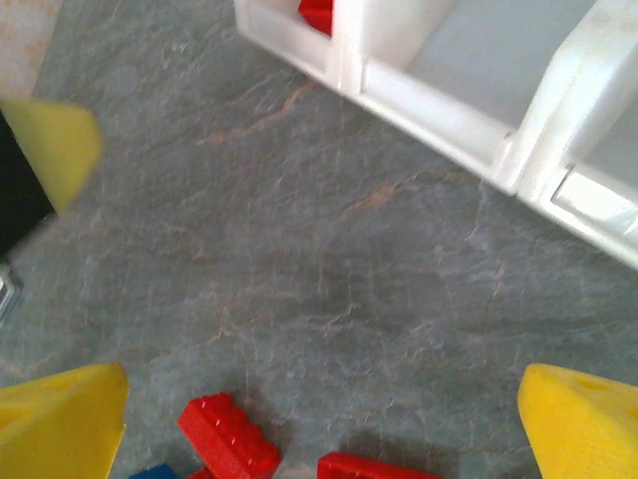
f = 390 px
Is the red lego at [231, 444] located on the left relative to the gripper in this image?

Yes

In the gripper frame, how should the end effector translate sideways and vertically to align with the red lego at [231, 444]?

The gripper should go 0.055 m left and 0.142 m down.

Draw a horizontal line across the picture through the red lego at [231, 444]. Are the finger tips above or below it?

In the picture, the finger tips are above the red lego at [231, 444].

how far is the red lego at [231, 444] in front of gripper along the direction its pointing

It's 0.086 m.

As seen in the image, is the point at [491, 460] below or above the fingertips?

In the image, the point at [491, 460] is below the fingertips.

